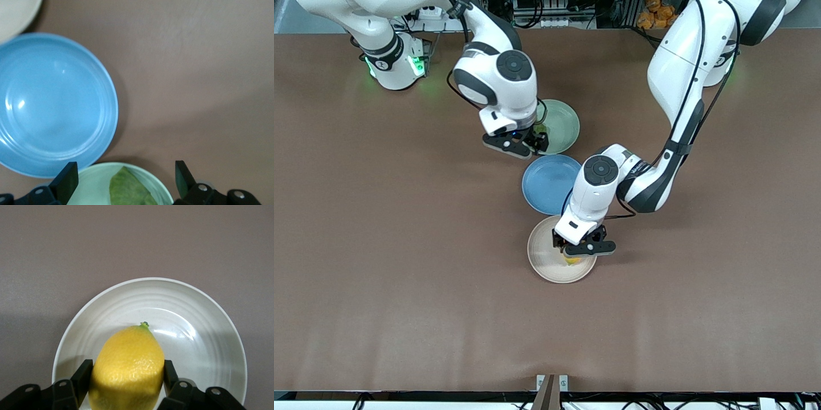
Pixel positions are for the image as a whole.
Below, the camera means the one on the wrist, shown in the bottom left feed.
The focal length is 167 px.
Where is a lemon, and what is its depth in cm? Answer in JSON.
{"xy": [127, 369], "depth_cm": 12.0}
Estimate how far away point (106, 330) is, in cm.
17.3
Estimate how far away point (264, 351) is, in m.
0.210
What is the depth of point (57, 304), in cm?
17.9
